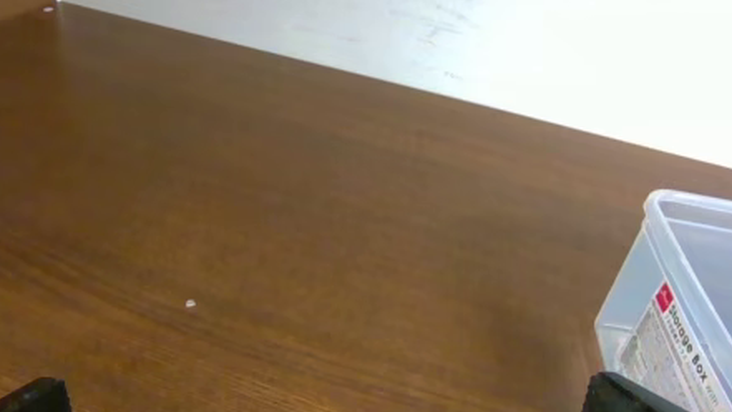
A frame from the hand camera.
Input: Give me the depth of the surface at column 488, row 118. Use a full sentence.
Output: The surface at column 488, row 118 lies at roughly 593mm from the camera.
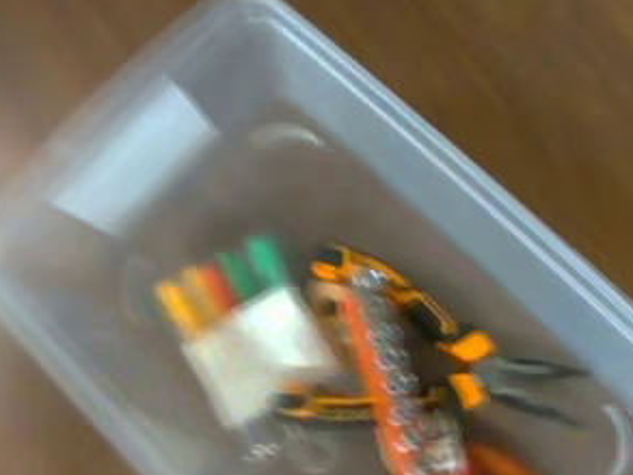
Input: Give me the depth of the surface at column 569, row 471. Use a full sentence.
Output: The surface at column 569, row 471 lies at roughly 358mm from the camera.
